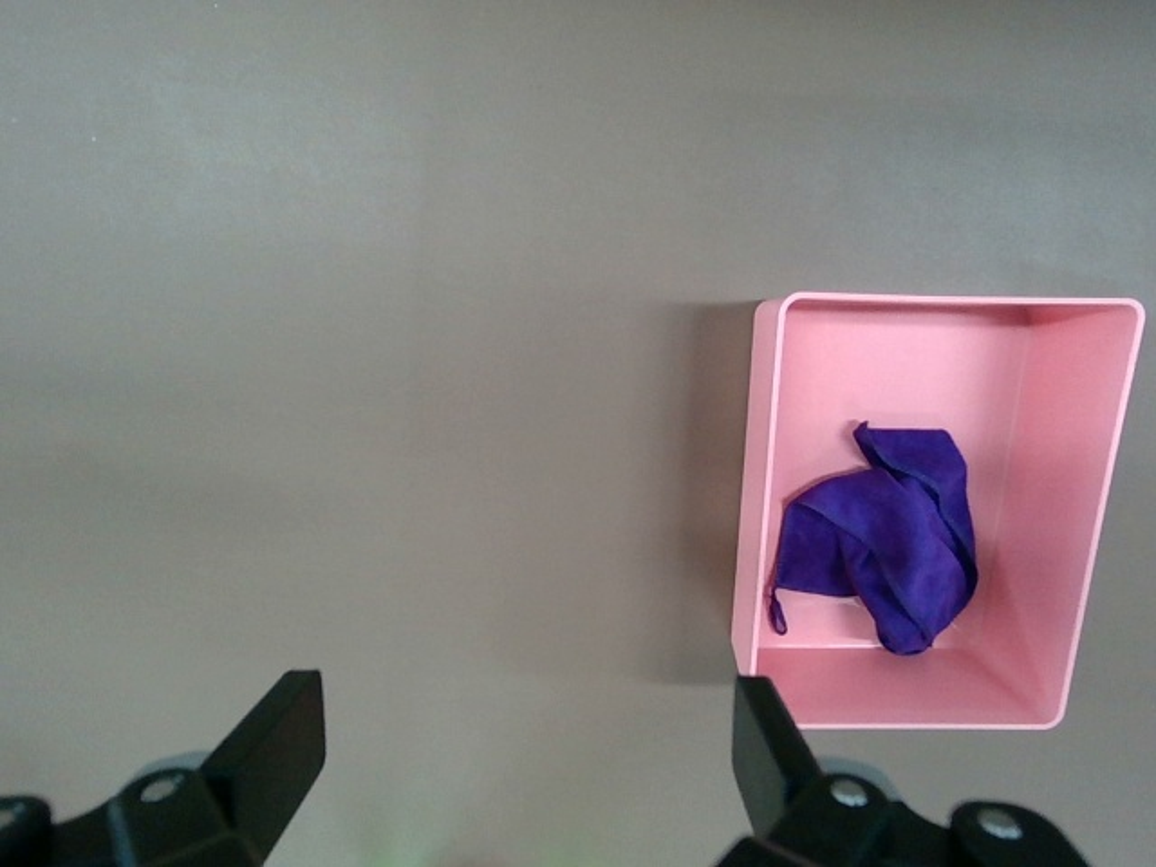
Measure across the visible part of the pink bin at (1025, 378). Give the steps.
True size: about 33.6 cm
Opposite edges: (918, 726), (950, 299)
Apparent size = sqrt((950 - 918)^2 + (726 - 299)^2) = 428 px
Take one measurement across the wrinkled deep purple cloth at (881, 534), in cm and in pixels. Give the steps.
True size: about 16.2 cm
Opposite edges: (784, 518), (975, 551)
Apparent size = sqrt((975 - 784)^2 + (551 - 518)^2) = 194 px
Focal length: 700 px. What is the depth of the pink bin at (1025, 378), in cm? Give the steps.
Depth = focal length * true size / apparent size = 700 * 33.6 / 428 = 55.0 cm
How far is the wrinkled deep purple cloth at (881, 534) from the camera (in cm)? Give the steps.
Depth = focal length * true size / apparent size = 700 * 16.2 / 194 = 58.5 cm
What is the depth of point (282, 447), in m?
0.576
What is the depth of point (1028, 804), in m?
0.666
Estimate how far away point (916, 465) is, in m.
0.561
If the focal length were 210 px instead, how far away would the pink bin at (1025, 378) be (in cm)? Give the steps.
Depth = focal length * true size / apparent size = 210 * 33.6 / 428 = 16.5 cm
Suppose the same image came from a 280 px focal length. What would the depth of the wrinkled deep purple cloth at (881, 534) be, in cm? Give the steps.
Depth = focal length * true size / apparent size = 280 * 16.2 / 194 = 23.4 cm
